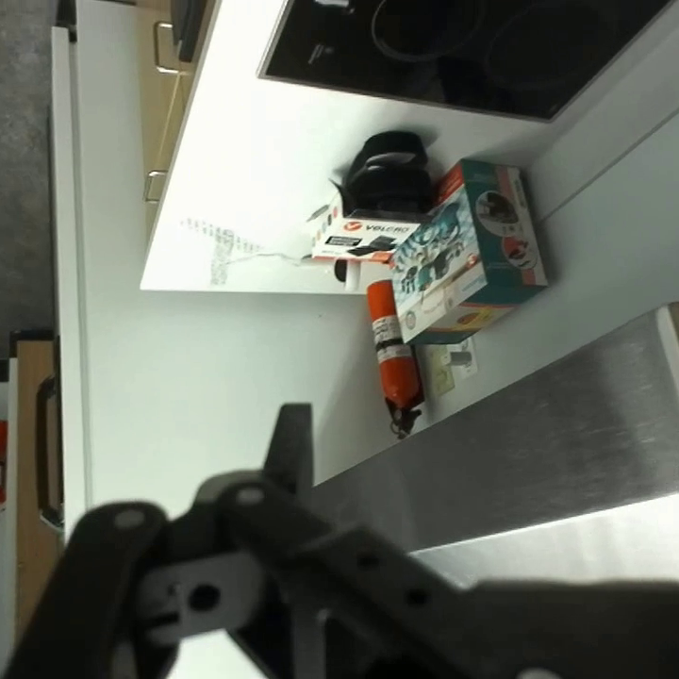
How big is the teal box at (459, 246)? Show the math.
Real span ~ 29.0 cm
Edge pixels: (443, 178), (479, 328)
Span in the image = sqrt((479 - 443)**2 + (328 - 178)**2) = 154 px
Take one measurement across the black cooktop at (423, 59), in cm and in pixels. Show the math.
Real span ~ 51.1 cm
Edge pixels: (266, 59), (611, 59)
Span in the image = 611 - 266 = 345 px
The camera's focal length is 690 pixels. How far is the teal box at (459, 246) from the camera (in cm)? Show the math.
Distance from the camera = focal length * real span / span in the image = 690 * 29.0 / 154 = 129.9 cm
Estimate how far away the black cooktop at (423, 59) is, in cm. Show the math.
Distance from the camera = focal length * real span / span in the image = 690 * 51.1 / 345 = 102.2 cm
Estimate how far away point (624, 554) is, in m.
0.349
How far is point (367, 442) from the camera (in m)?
1.689
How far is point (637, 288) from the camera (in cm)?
110.1
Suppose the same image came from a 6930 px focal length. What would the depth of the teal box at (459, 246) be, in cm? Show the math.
Distance from the camera = focal length * real span / span in the image = 6930 * 29.0 / 154 = 1305.0 cm
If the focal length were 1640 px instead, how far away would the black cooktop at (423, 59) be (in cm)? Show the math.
Distance from the camera = focal length * real span / span in the image = 1640 * 51.1 / 345 = 242.9 cm
